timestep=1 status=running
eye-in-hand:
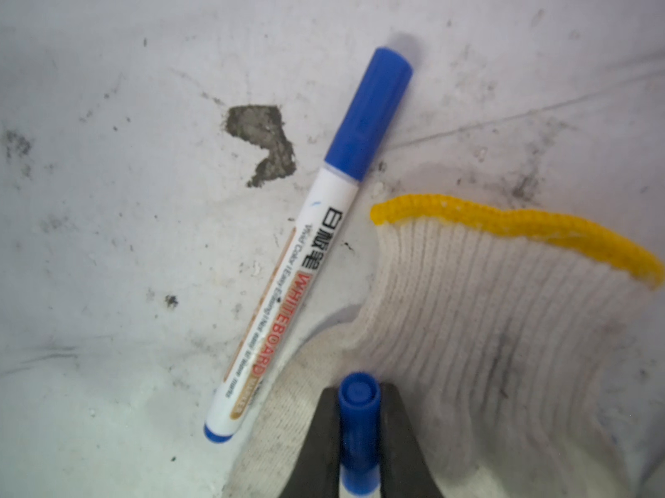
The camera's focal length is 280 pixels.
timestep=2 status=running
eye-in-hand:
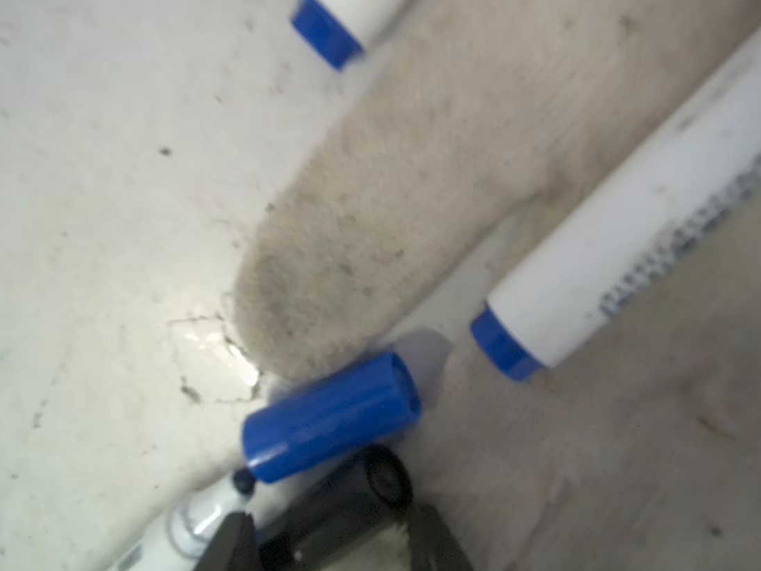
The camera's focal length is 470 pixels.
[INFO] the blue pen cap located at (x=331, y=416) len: 3.7 cm
